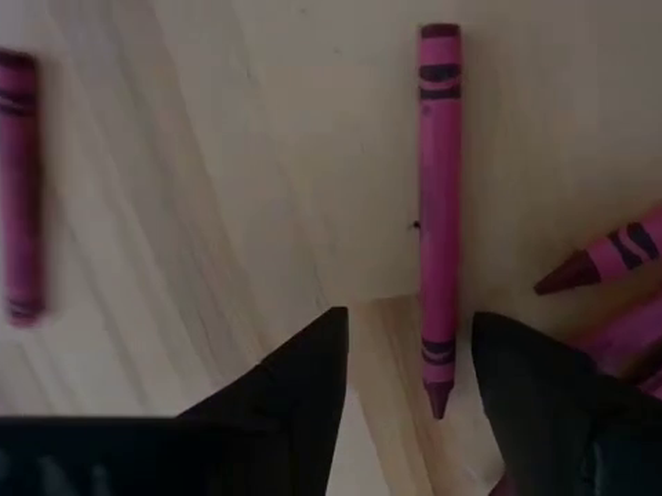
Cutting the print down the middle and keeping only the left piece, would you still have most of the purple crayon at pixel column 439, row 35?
no

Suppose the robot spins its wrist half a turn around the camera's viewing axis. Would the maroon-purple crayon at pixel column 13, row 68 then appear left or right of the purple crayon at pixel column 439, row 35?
right

